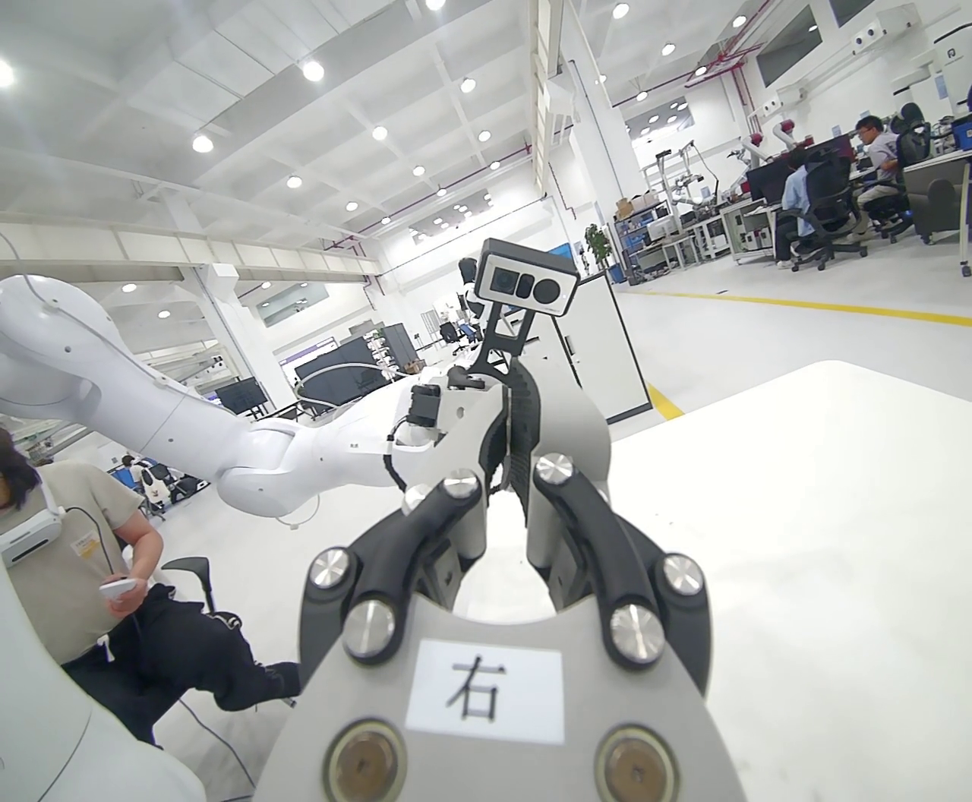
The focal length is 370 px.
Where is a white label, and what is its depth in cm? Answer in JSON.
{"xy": [467, 689], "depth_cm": 5.4}
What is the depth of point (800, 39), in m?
4.770
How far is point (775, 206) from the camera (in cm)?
372.4
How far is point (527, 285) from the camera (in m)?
0.238
